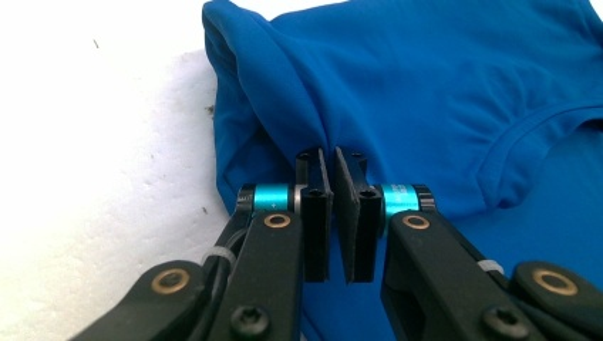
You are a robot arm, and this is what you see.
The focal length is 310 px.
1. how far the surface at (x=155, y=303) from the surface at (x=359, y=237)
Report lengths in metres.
0.050 metres.
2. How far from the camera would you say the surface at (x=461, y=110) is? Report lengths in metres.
0.167 metres.
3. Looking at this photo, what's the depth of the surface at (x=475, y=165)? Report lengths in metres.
0.151 metres.
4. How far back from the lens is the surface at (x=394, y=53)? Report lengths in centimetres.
16.7 centimetres.
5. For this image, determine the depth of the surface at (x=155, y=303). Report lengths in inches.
2.0 inches.
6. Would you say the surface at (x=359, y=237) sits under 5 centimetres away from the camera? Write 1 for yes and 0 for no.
0
